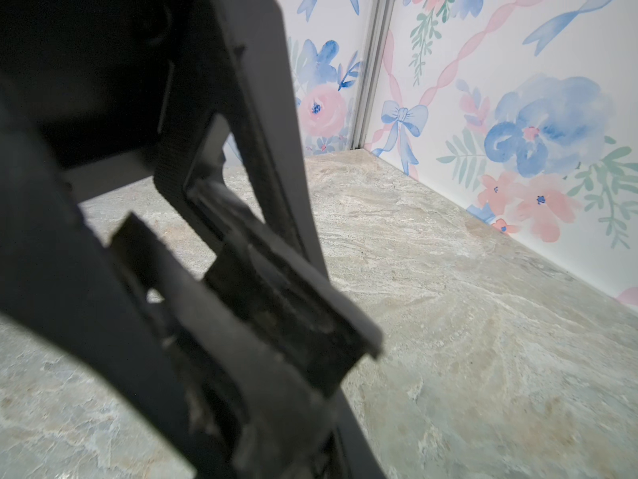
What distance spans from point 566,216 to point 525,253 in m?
0.073

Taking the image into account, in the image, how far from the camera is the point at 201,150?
0.069m

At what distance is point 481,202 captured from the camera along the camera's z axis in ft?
1.812

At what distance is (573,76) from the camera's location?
1.355 feet

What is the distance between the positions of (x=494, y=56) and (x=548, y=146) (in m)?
0.170

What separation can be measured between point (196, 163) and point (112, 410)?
0.249 m

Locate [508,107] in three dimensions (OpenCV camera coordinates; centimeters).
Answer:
(31.6, -20.7, 48.4)

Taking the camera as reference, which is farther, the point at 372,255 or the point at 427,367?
the point at 372,255

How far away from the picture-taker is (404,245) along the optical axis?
17.27 inches

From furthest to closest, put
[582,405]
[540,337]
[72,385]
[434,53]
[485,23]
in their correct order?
[434,53]
[485,23]
[540,337]
[582,405]
[72,385]

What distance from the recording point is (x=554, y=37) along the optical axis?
42.1 cm

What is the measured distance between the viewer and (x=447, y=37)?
21.37 inches

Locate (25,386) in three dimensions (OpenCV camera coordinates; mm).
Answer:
(-258, 121, 211)

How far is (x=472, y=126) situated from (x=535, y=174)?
13.7cm

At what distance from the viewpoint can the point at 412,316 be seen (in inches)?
13.05

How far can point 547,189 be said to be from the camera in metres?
0.462

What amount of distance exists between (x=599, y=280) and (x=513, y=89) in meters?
0.302

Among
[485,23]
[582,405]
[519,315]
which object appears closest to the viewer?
[582,405]

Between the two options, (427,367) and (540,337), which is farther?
(540,337)

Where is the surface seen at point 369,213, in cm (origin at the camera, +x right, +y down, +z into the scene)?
(8.8, -4.4, 50.0)

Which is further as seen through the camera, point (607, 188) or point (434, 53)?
point (434, 53)

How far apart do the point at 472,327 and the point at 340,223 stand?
23.0cm

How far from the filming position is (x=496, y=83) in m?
0.492
